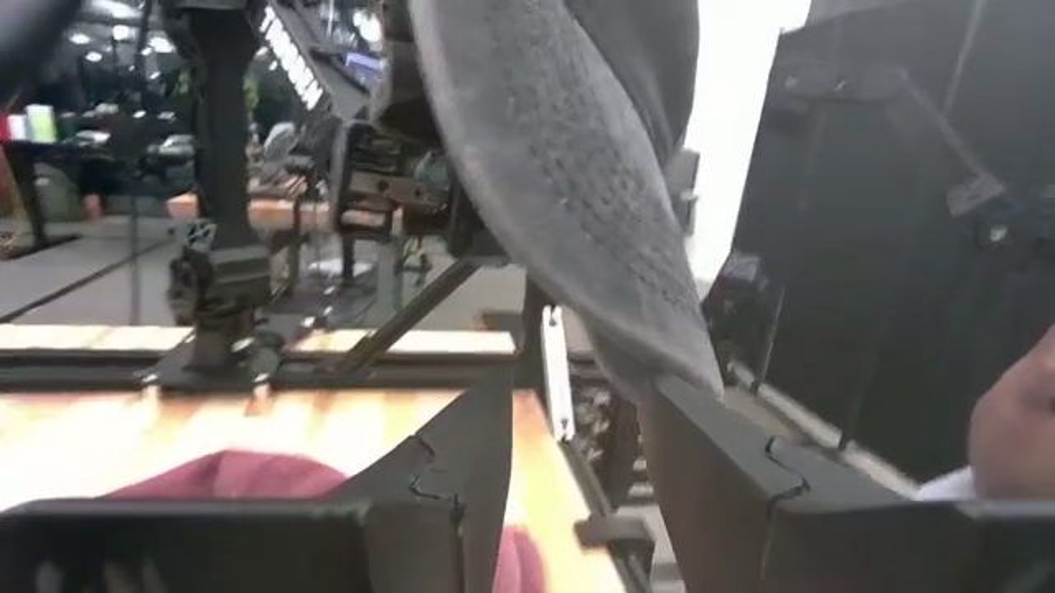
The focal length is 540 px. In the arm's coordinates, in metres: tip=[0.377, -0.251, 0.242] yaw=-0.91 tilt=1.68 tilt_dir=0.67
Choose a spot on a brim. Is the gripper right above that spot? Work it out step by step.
Brim: pixel (567, 182)
Where the gripper would land: (580, 394)
Gap right in the picture ≈ -0.006 m
Gap up in the picture ≈ 0.009 m
Picture right, in the arm's axes = (cos(yaw), sin(yaw)) = (cos(-0.91), sin(-0.91)) = (0.614, -0.790)
Picture up, in the arm's axes = (-sin(yaw), cos(yaw)) = (0.790, 0.614)
Move = gap right × picture right + gap up × picture up = -0.006 × (0.614, -0.790) + 0.009 × (0.790, 0.614) = (0.003, 0.010) m
Goal = tip + move = (0.377, -0.251) + (0.003, 0.010) = (0.380, -0.241) m
Length of the move = √(0.003² + 0.010²) = 0.010 m
Lined up (within 0.02 m)? 0.010 < 0.02, so yes
